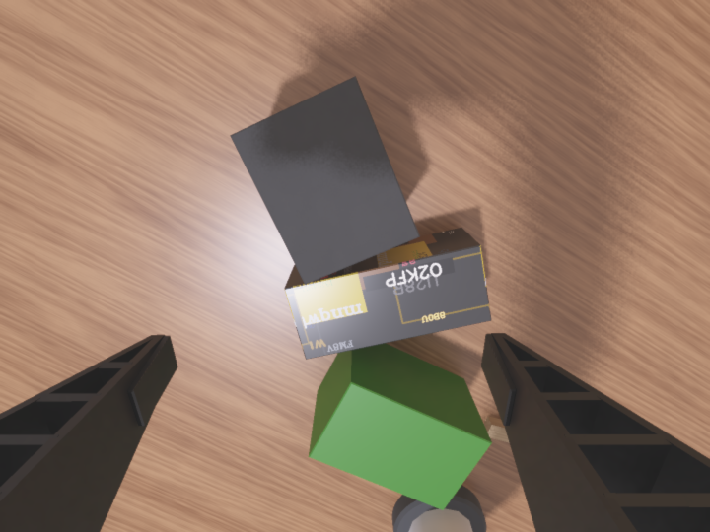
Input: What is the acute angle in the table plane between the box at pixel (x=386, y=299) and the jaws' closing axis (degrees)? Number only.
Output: 12
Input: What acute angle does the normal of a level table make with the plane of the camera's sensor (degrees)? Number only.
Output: 72
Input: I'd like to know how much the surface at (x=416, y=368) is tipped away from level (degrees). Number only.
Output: 90
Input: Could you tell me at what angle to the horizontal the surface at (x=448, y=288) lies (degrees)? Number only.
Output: 0
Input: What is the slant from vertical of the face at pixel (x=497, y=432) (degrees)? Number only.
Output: 88
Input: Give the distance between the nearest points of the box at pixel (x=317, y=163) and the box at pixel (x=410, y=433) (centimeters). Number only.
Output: 7.9
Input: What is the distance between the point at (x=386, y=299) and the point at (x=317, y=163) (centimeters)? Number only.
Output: 11.2
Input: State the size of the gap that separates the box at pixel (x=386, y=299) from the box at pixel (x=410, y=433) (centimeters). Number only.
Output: 0.8
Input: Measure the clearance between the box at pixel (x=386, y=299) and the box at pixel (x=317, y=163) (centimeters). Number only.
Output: 1.3
